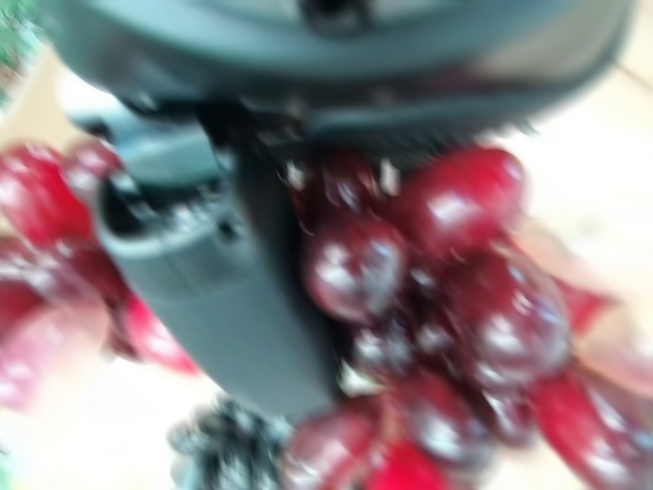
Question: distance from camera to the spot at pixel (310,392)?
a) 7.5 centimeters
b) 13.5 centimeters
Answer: a

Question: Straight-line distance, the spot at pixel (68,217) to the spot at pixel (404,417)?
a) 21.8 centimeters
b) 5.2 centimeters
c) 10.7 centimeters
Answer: c

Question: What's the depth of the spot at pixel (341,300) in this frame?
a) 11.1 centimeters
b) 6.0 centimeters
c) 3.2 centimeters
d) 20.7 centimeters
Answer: b

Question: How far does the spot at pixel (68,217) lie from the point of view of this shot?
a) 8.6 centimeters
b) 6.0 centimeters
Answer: a

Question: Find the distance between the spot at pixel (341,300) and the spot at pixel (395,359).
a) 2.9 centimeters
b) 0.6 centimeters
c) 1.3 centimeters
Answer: a

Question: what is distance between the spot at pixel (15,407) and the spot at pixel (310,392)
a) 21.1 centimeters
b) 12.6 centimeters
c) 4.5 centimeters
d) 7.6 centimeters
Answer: d

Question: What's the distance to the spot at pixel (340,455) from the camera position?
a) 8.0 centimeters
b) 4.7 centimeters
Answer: a

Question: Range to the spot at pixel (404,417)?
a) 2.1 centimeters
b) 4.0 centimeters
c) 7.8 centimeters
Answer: c

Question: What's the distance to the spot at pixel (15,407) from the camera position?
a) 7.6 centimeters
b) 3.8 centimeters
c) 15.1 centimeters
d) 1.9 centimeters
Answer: a

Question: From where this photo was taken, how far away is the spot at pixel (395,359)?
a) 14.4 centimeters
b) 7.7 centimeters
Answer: b

